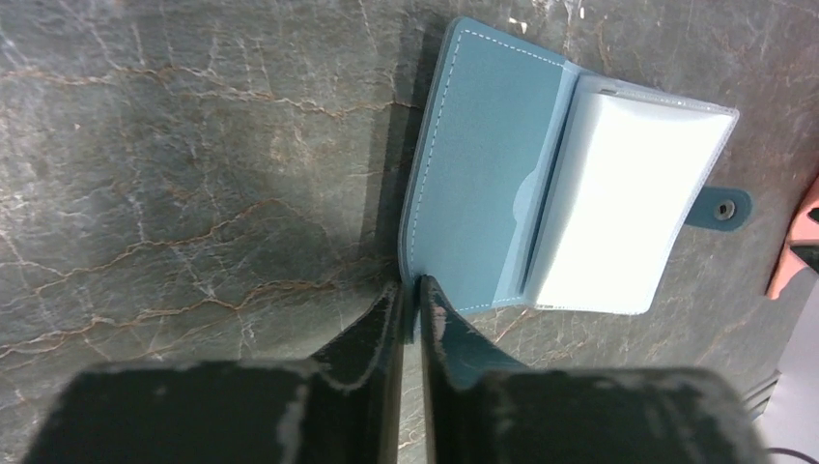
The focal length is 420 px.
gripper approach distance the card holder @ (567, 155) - 4.7 cm
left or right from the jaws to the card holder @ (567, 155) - right
